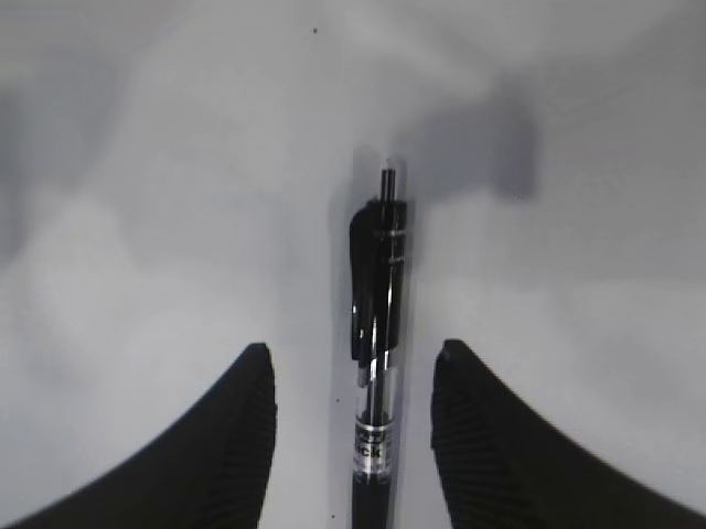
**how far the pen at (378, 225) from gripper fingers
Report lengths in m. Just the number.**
0.042

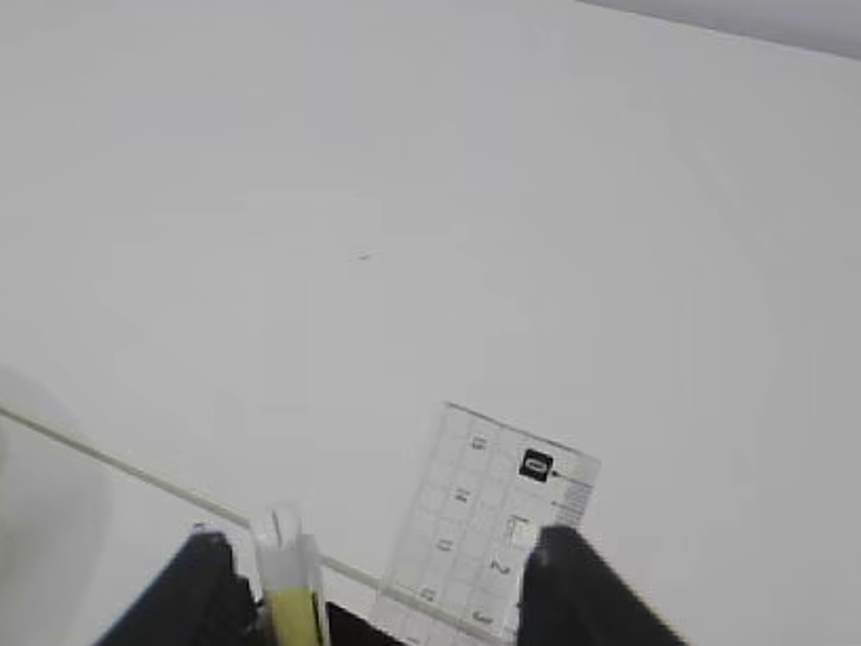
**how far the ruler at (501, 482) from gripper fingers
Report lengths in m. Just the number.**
0.066

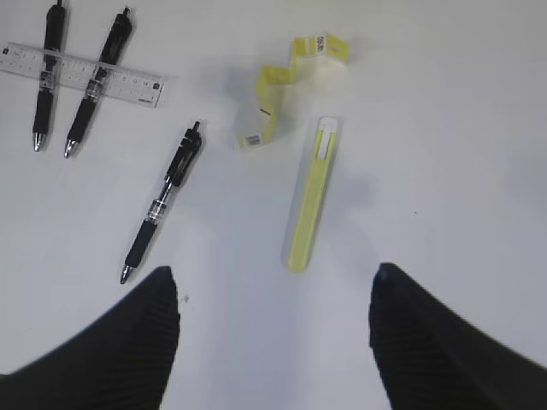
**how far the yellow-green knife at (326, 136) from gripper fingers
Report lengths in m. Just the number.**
0.230

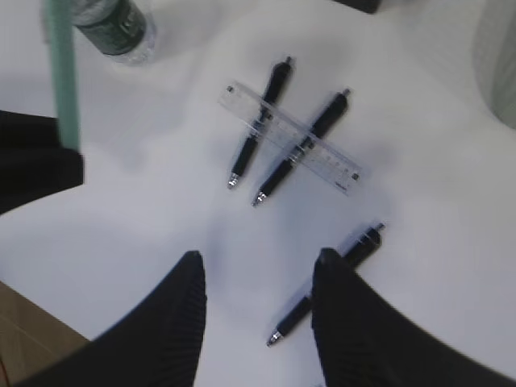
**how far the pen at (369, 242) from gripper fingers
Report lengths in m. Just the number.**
0.250

